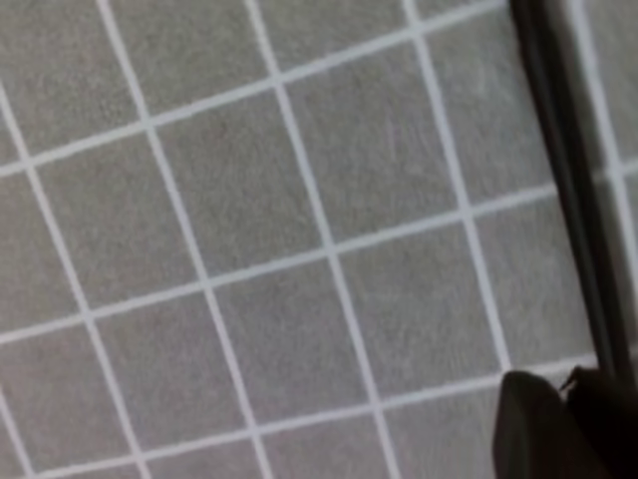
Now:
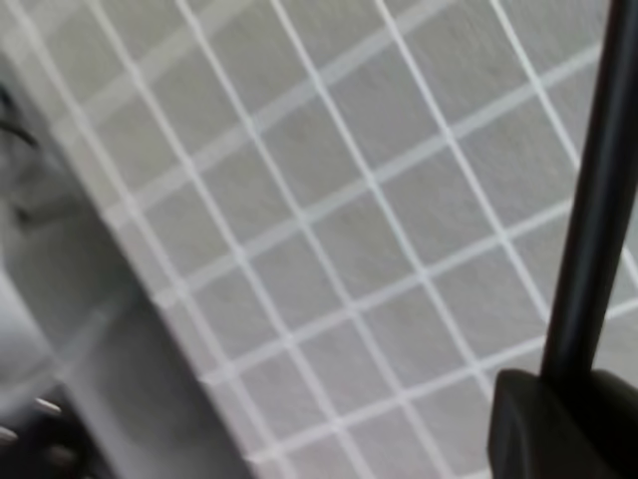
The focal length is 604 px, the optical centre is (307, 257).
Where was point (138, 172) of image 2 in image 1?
out of view
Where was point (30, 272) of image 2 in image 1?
out of view
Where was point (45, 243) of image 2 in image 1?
out of view
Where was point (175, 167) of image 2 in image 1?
out of view
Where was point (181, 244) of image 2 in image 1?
out of view
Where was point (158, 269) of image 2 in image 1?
out of view
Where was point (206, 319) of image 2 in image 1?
out of view
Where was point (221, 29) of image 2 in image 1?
out of view
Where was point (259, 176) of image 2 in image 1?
out of view
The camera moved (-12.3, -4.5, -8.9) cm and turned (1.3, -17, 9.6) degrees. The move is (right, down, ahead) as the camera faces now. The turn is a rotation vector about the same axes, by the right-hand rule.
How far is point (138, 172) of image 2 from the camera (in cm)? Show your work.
In image 1: out of view, so can't triangulate
Estimated depth ~ 28.2 cm
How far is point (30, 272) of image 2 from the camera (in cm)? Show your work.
In image 1: out of view, so can't triangulate
Estimated depth ~ 38.8 cm
